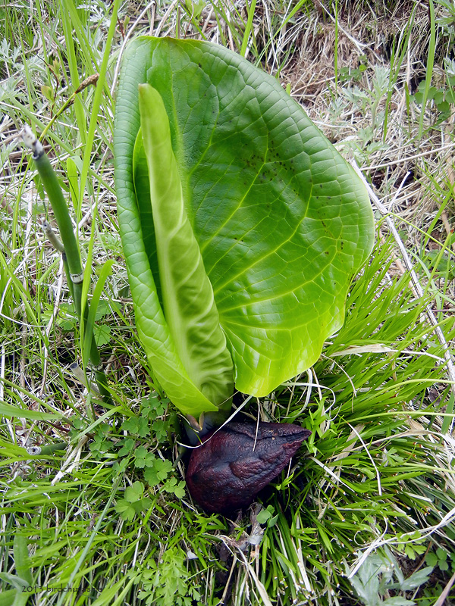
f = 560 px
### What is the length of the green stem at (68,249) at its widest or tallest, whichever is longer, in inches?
7.9

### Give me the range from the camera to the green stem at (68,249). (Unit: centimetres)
41.4

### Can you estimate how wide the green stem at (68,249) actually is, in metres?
0.010

